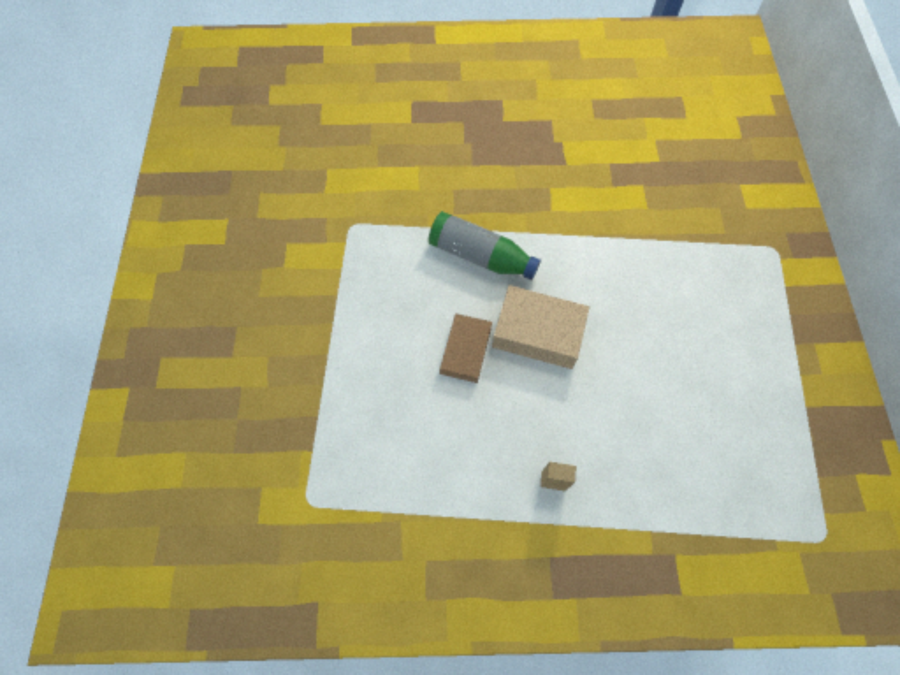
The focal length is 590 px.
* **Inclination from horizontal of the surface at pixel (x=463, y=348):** 0°
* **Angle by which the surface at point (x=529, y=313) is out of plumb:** 90°
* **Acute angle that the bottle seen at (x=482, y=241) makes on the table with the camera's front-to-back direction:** 63°
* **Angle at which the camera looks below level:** 67°
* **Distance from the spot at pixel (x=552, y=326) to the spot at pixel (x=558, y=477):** 19.1 centimeters
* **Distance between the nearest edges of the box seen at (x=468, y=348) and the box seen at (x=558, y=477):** 13.3 centimeters
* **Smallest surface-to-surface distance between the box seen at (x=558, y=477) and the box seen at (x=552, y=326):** 13.5 centimeters
